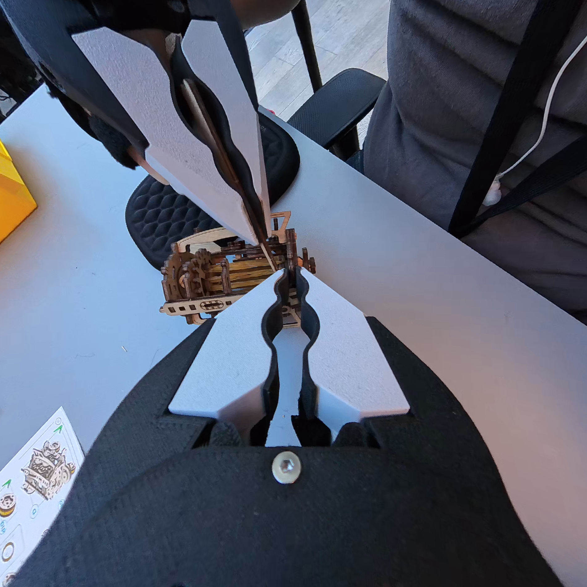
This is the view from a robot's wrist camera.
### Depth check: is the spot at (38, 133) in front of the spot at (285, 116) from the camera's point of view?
Yes.

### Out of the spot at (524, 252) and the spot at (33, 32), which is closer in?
spot at (33, 32)

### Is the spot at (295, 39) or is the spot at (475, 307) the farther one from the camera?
spot at (295, 39)

